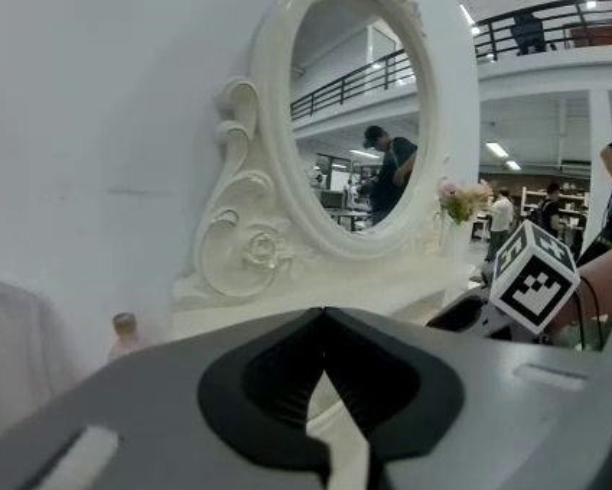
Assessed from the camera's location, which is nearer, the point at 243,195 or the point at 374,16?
the point at 243,195

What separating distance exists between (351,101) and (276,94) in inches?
8.63

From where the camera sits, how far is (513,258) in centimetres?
16.5

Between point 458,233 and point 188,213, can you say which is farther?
point 458,233

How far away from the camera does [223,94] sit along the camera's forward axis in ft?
0.798

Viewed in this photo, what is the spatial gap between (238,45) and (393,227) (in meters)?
0.483

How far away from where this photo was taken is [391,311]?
0.359 m

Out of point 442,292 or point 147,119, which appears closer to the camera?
point 147,119

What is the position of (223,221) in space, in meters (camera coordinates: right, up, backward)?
(-0.112, 0.029, -0.286)

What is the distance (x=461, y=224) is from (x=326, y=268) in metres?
0.543

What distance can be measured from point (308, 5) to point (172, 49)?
0.750 feet

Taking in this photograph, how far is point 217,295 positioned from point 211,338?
0.249 metres

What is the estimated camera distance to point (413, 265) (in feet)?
1.837

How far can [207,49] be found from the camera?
0.232m

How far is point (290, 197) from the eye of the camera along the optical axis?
1.047ft

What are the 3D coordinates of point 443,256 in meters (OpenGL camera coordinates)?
(0.456, -0.052, -0.655)

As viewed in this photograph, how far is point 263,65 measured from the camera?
240 millimetres

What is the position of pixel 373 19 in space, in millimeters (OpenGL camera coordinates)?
(154, 533, -338)

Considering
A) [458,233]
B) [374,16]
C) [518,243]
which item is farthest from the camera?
[458,233]

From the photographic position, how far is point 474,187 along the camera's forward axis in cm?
55.2

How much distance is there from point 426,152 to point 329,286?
0.455 m

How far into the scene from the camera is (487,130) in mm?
2906

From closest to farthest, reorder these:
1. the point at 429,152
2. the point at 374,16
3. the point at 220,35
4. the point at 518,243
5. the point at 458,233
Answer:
the point at 518,243 < the point at 220,35 < the point at 374,16 < the point at 429,152 < the point at 458,233
